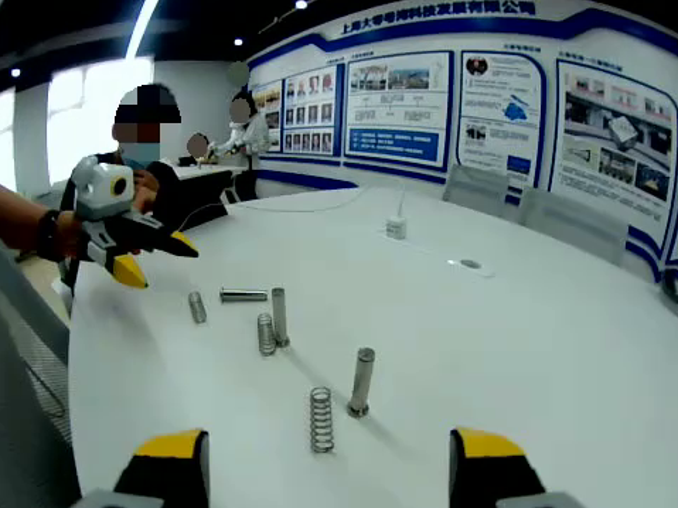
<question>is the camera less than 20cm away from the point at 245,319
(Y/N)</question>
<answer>N</answer>
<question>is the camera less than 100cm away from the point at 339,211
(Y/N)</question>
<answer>Y</answer>
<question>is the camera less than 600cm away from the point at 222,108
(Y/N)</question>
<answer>Y</answer>
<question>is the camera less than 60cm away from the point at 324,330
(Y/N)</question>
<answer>Y</answer>
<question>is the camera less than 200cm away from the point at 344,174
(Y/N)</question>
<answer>N</answer>
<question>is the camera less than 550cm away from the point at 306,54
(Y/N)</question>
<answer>Y</answer>
